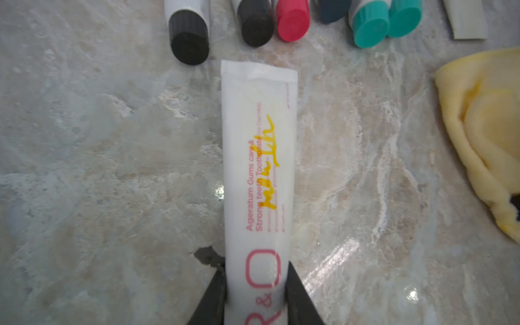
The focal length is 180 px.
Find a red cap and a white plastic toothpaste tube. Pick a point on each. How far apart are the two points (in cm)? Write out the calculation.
Red cap: at (293, 16), depth ≈ 14.2 cm
White plastic toothpaste tube: at (259, 87), depth ≈ 7.8 cm
Difference in the image plane ≈ 8.2 cm
Depth difference = 14.2 - 7.8 = 6.4 cm
Straight-line distance = sqrt(difference in the image plane^2 + depth difference^2) = sqrt(8.2^2 + 6.4^2) = 10.4 cm
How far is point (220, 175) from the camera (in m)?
0.14
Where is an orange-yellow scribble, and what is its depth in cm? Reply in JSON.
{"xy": [266, 138], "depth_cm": 7.8}
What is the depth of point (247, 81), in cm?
7.8
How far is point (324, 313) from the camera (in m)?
0.12
